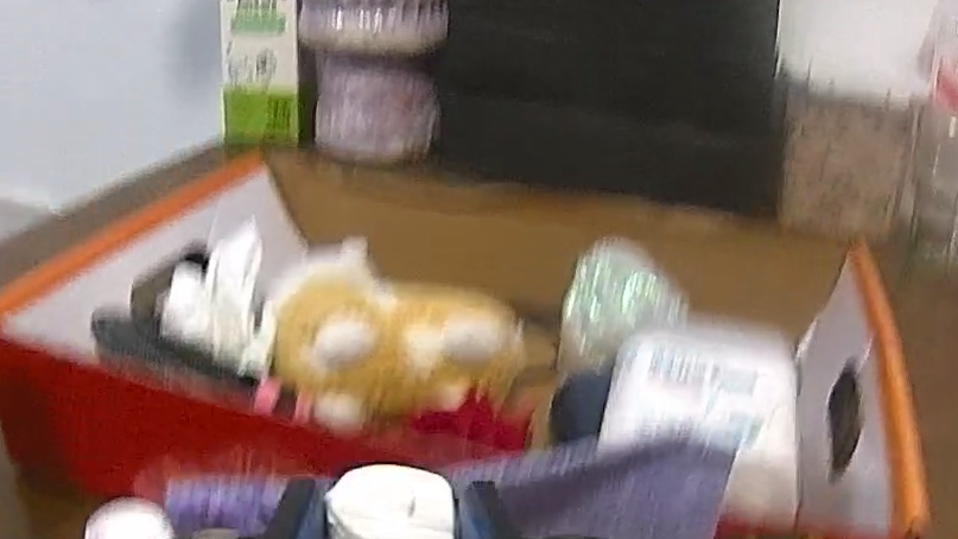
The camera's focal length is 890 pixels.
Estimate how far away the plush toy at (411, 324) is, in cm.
36.9
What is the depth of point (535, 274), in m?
0.463
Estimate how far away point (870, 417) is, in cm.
28.2
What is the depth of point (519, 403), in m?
0.393
